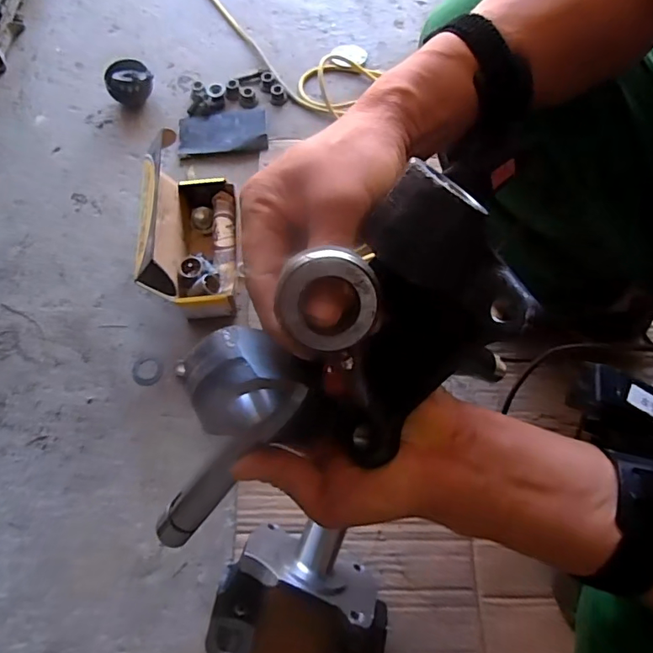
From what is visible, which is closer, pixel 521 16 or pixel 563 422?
pixel 521 16

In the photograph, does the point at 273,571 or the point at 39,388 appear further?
the point at 39,388

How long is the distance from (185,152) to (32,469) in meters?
0.467

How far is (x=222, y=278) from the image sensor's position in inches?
25.00

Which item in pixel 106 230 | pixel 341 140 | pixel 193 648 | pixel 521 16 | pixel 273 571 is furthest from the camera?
pixel 106 230

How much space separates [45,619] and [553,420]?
1.969ft

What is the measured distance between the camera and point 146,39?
2.616 ft

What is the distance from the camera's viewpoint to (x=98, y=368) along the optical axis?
637mm

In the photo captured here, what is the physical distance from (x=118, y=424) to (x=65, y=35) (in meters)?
0.681

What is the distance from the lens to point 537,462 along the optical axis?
0.276 metres

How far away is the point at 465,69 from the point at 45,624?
648mm

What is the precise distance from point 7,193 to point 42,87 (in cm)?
20.9

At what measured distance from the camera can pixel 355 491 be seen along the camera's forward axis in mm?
280

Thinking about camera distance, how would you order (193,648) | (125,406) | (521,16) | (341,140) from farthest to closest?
(125,406), (193,648), (521,16), (341,140)

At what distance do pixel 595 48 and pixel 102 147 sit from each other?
690mm

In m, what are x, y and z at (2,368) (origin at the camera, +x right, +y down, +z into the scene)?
(-0.409, 0.050, 0.632)

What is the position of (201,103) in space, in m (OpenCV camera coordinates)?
(-0.200, -0.356, 0.751)

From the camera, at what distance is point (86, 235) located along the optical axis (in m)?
0.694

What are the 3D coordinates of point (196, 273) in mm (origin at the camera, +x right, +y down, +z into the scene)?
(-169, -72, 639)

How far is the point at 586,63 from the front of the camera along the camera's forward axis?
29.5 centimetres

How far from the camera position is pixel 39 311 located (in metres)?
0.656

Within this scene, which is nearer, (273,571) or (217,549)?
(273,571)

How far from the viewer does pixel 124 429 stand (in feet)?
2.012
